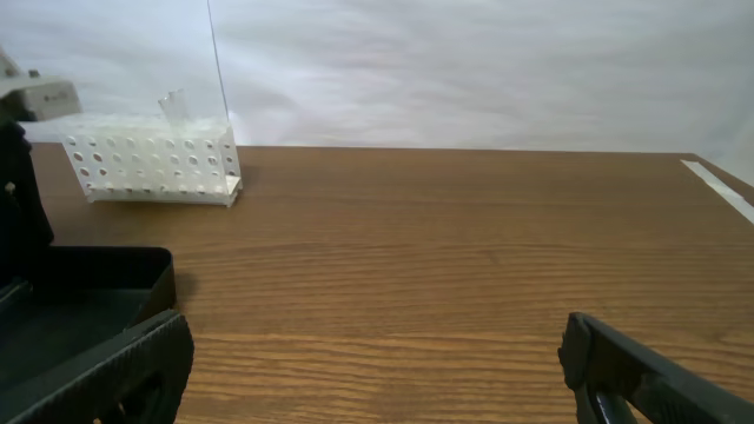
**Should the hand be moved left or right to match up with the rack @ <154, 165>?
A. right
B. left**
B

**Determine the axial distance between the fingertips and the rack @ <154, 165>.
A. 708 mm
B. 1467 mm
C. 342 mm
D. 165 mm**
C

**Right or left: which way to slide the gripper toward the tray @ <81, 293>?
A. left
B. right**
A

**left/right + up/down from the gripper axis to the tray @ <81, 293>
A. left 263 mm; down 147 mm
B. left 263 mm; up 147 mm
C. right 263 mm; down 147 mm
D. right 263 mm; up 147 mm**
A

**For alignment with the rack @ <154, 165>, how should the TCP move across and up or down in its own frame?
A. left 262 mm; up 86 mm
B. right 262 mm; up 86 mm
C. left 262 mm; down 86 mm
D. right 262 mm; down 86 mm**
C

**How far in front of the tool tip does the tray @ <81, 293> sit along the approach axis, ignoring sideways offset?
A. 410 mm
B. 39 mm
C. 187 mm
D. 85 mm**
C

